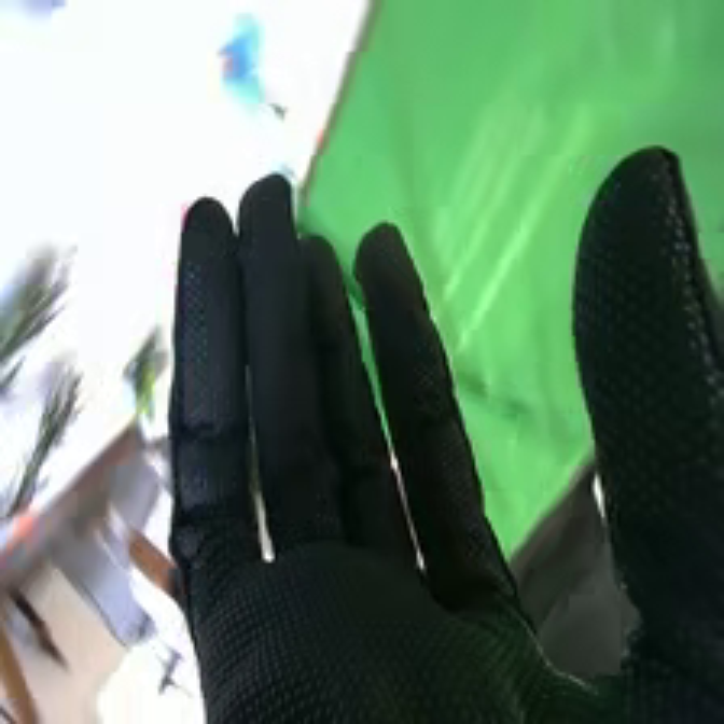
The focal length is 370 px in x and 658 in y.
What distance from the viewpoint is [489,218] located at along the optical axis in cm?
123.1

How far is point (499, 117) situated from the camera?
3.853 feet

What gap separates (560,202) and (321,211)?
81.2cm

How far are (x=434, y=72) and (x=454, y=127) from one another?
0.388 ft

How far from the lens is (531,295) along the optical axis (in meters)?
1.246

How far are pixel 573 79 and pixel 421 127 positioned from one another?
46.7 cm

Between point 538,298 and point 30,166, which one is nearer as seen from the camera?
point 30,166

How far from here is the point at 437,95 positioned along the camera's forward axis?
120.1cm

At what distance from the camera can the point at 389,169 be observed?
1.268 metres

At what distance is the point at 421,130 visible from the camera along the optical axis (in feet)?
4.027

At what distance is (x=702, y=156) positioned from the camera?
1.084 metres

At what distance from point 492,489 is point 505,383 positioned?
248 mm

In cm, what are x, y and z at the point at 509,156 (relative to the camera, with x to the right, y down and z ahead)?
(46.9, -37.2, 118.7)

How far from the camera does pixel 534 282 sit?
1.237m

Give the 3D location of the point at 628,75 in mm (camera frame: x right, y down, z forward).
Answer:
(787, -478, 1082)

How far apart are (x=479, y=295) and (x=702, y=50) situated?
2.355 ft

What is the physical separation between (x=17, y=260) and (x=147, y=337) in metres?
0.121

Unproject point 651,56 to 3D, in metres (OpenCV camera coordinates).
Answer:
(0.840, -0.501, 1.064)

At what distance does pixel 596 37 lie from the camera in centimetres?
108.3

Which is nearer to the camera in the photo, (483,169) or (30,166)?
(30,166)

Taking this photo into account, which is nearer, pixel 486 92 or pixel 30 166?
pixel 30 166
